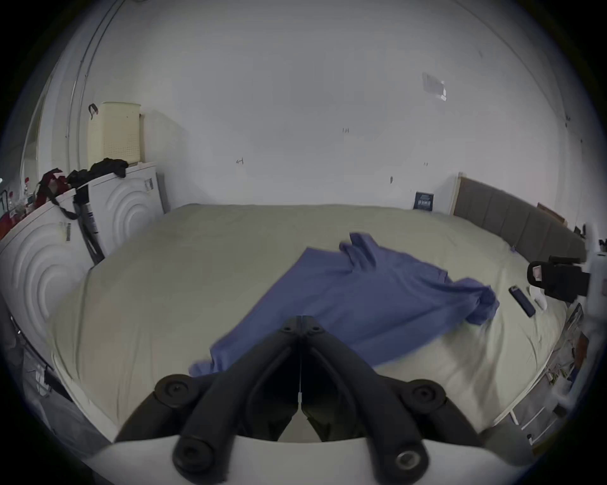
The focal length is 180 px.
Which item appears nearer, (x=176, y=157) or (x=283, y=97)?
(x=283, y=97)

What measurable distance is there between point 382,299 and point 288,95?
44.20 inches

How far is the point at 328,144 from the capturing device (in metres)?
0.960

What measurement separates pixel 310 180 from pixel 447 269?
0.881m

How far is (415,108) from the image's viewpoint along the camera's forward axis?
2.671 feet

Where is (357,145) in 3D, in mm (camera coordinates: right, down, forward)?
(326, -600, 962)

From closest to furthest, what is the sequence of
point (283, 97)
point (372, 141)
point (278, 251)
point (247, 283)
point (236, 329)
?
1. point (236, 329)
2. point (247, 283)
3. point (278, 251)
4. point (283, 97)
5. point (372, 141)

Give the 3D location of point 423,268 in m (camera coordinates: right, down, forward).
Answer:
(0.351, 0.075, 0.449)

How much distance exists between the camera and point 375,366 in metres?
0.229

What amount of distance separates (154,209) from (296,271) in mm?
1107

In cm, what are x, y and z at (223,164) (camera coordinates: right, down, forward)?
(-51.4, -50.4, 99.9)

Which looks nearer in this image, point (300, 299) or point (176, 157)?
point (300, 299)

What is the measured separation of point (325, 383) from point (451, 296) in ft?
1.522

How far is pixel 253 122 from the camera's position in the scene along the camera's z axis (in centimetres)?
88.7

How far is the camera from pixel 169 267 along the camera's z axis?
17.25 inches

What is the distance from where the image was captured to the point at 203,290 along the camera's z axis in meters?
0.377

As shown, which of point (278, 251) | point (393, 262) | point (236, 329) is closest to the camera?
point (236, 329)

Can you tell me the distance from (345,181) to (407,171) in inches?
18.10

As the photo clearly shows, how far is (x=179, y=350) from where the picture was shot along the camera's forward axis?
235 millimetres

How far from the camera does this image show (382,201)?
1128mm

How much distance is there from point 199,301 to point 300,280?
0.798 ft

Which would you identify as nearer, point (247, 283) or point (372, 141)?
point (247, 283)

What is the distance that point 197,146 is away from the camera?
3.046ft
